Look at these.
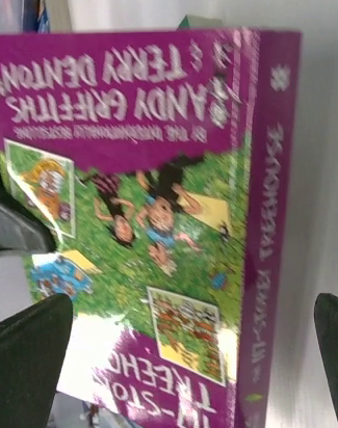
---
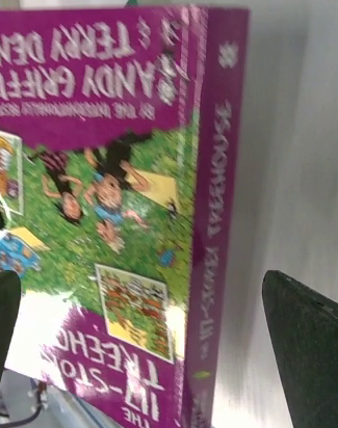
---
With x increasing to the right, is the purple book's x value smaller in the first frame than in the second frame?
No
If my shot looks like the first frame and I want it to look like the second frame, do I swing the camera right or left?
Right
